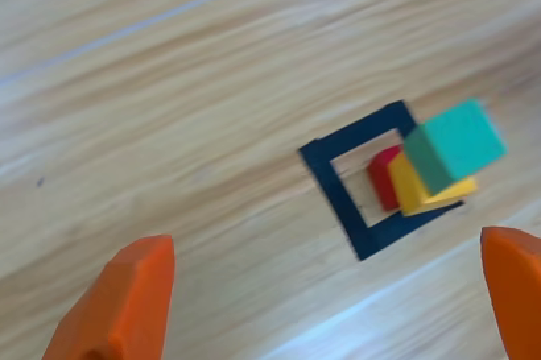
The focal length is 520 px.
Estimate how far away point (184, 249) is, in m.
0.394
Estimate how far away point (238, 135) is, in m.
0.418
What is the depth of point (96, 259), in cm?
38.6
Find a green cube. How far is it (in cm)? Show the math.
Pixel: (451, 145)
Edge pixels: (414, 166), (491, 125)
Span in the image = √((491 - 414)² + (166 - 125)²) = 87 px
True span ≈ 5.2 cm
Distance from the camera = focal length · true span / span in the image = 520 · 5.2 / 87 = 31.1 cm
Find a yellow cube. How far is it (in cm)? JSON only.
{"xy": [413, 198], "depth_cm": 36.4}
